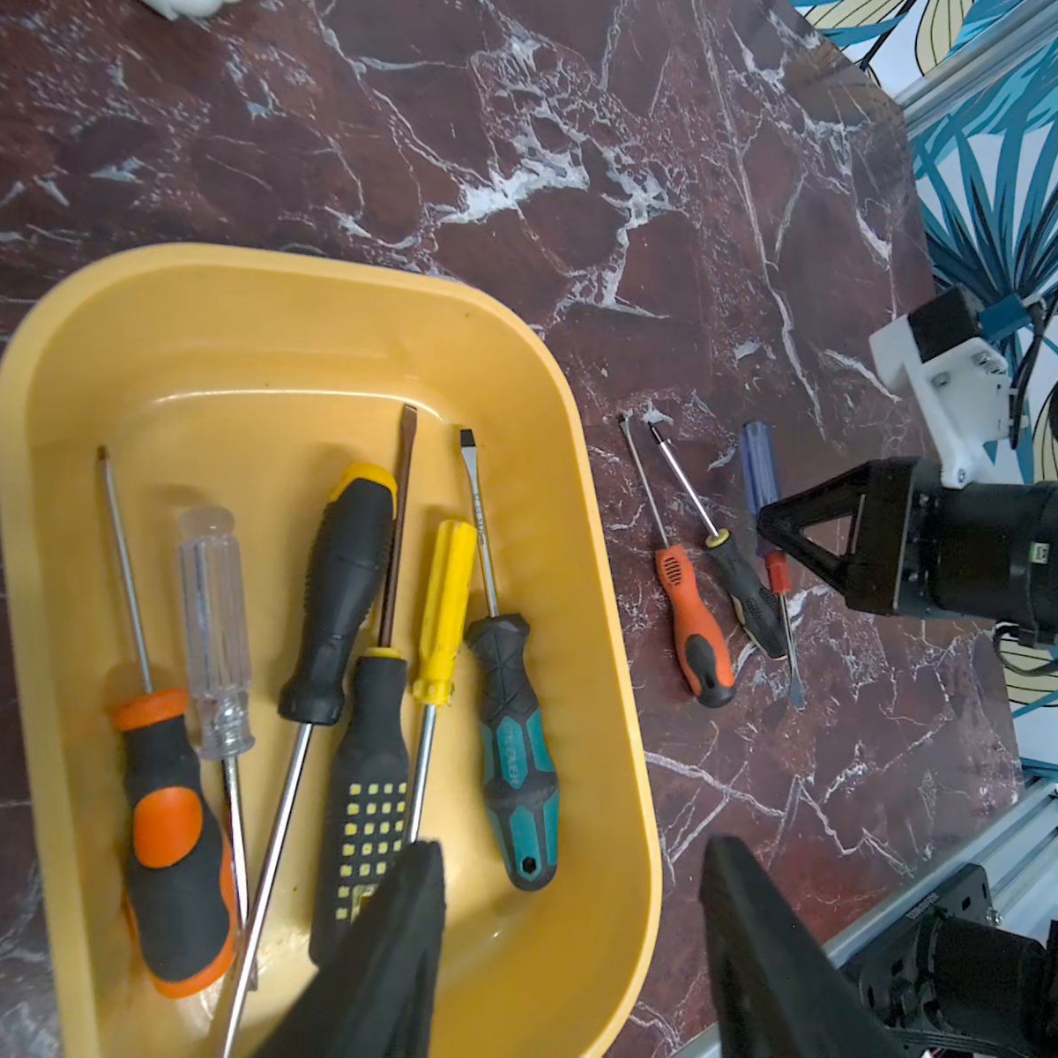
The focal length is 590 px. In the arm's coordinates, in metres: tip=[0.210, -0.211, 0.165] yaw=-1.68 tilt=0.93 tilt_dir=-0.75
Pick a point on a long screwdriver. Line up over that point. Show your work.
Long screwdriver: pixel (182, 897)
Spot straight below the gripper: (309, 760)
Error right in the image ≈ -0.037 m
Error up in the image ≈ -0.029 m
Image right, in the arm's axes = (cos(yaw), sin(yaw)) = (cos(-1.68), sin(-1.68)) = (-0.109, -0.994)
Image up, in the arm's axes = (-sin(yaw), cos(yaw)) = (0.994, -0.109)
Move = error right * image right + error up * image up = -0.037 * (-0.109, -0.994) + (-0.029) * (0.994, -0.109) = (-0.025, 0.040) m
New position = tip + move = (0.210, -0.211) + (-0.025, 0.040) = (0.185, -0.171) m
Distance to move = sqrt((-0.025)^2 + 0.040^2) = 0.047 m
Lined up already (within 0.02 m)? 0.047 >= 0.02, so no
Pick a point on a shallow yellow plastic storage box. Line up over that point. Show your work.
Shallow yellow plastic storage box: pixel (241, 365)
Spot straight below the gripper: (309, 760)
Error right in the image ≈ -0.038 m
Error up in the image ≈ 0.125 m
Image right, in the arm's axes = (cos(yaw), sin(yaw)) = (cos(-1.68), sin(-1.68)) = (-0.109, -0.994)
Image up, in the arm's axes = (-sin(yaw), cos(yaw)) = (0.994, -0.109)
Move = error right * image right + error up * image up = -0.038 * (-0.109, -0.994) + 0.125 * (0.994, -0.109) = (0.128, 0.024) m
New position = tip + move = (0.210, -0.211) + (0.128, 0.024) = (0.338, -0.187) m
Distance to move = sqrt(0.128^2 + 0.024^2) = 0.130 m
Lined up already (within 0.02 m)? 0.130 >= 0.02, so no
